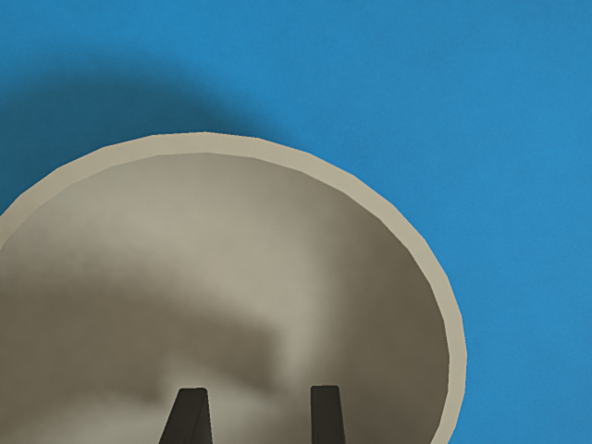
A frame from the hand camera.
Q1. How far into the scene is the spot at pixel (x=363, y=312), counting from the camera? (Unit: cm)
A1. Its depth is about 10.0 cm.

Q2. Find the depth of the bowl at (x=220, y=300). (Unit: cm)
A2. It's 10.3 cm away.

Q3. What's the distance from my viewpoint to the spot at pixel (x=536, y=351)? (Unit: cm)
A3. It's roughly 11.3 cm from the lens.

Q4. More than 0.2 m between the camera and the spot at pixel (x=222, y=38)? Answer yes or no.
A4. no

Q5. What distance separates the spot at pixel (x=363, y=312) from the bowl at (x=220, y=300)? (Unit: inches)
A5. It's about 1.2 in.

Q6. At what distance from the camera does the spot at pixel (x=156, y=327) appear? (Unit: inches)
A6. The depth is 4.1 in.

